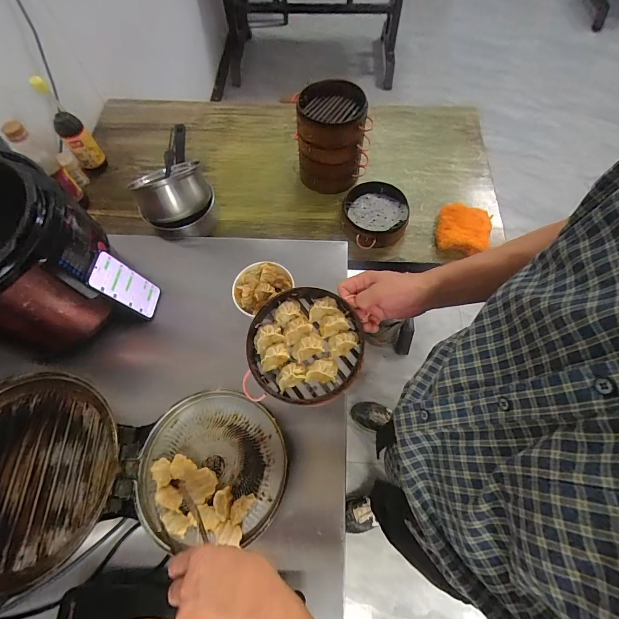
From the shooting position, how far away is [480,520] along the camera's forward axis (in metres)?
0.283

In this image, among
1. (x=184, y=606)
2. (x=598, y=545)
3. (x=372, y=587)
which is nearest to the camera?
(x=598, y=545)

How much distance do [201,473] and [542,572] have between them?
1.526ft

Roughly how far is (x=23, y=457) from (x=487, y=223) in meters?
1.003

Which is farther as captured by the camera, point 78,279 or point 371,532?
point 371,532

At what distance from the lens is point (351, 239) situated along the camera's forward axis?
85.4 cm

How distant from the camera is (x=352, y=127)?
31.23 inches

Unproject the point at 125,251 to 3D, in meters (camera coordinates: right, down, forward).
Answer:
(-0.443, -0.140, 0.810)

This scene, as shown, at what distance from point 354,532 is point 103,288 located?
1133 millimetres

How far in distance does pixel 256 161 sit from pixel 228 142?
0.394ft

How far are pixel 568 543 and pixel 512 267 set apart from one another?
337 millimetres

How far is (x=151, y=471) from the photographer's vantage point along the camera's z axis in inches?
21.65

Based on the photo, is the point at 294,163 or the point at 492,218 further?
the point at 294,163

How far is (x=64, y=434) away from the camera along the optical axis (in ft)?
1.511

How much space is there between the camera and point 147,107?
1.142 meters

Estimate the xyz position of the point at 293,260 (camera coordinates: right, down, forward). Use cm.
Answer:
(-3.8, -11.7, 79.9)

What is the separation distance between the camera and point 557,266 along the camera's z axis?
28.7 centimetres

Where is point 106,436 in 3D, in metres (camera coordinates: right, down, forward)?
(-0.313, 0.197, 0.521)

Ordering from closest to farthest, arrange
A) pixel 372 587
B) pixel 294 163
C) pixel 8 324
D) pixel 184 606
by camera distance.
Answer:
pixel 184 606 < pixel 8 324 < pixel 294 163 < pixel 372 587

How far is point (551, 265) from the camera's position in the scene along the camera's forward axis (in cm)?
29.5

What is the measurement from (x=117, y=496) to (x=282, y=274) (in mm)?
460

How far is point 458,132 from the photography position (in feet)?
3.538

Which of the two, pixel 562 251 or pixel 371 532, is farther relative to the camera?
pixel 371 532
